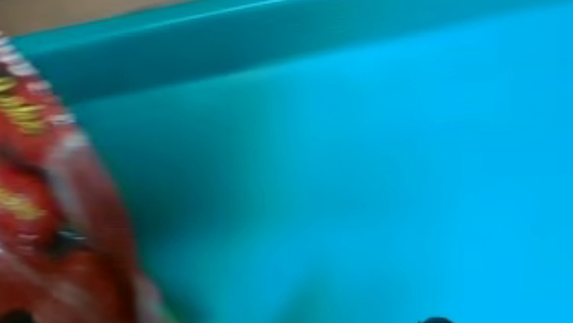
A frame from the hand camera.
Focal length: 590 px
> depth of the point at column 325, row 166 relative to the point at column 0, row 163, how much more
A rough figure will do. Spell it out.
thirty-nine millimetres
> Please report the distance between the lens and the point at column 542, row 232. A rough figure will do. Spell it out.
one hundred seventy-three millimetres
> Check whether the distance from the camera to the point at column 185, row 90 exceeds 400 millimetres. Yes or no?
no
